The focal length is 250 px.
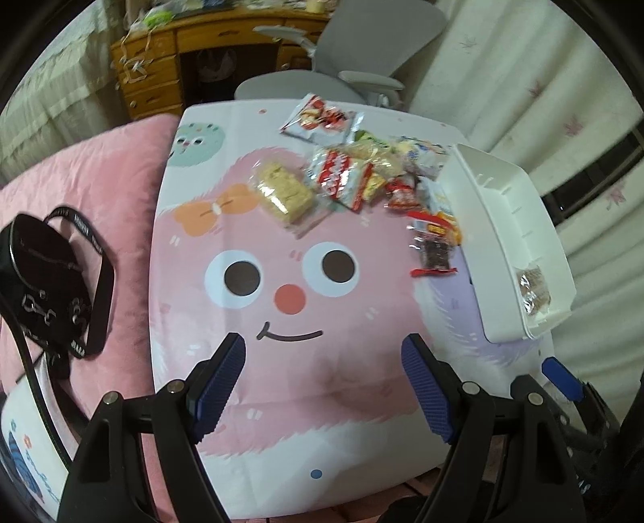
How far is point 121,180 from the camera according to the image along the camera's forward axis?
0.40 meters

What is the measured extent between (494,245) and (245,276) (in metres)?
0.32

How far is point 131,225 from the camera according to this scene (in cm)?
38.4

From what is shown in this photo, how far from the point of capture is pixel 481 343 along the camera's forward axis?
0.29m

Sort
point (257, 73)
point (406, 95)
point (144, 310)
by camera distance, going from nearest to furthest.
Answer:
point (144, 310) < point (406, 95) < point (257, 73)

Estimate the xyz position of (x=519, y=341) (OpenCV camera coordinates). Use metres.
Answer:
(0.339, 0.117, 0.311)

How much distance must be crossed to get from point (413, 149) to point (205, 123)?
355mm

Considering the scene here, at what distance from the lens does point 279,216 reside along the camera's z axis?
28.2cm

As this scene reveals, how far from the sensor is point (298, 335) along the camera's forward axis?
0.25 meters

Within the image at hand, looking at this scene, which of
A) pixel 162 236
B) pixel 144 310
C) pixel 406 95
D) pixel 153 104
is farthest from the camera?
pixel 153 104

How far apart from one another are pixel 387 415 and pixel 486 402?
0.701 ft

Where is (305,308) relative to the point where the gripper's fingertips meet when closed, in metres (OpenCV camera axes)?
(-0.017, 0.004, 0.136)

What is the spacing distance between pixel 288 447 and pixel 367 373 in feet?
0.39

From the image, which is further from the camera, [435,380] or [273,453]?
[273,453]

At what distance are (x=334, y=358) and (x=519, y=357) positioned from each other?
12.89 inches

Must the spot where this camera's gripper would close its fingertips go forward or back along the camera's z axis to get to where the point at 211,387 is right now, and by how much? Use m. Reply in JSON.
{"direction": "back", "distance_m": 0.054}

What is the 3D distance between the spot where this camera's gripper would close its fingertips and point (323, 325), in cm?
13.5

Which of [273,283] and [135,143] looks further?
[135,143]

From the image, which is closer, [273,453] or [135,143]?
[273,453]

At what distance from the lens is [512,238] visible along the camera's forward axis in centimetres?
39.1

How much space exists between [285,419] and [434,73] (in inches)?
33.67

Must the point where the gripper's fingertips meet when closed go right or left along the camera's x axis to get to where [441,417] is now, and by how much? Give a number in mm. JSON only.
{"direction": "right", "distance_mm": 42}

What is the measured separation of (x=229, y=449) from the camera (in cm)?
19.6

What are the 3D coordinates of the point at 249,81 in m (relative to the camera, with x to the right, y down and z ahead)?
(-0.280, -0.747, 0.723)

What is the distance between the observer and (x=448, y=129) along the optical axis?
495 millimetres

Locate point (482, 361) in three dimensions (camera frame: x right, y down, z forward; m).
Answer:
(0.233, 0.128, 0.285)

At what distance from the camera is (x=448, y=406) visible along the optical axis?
0.07 meters
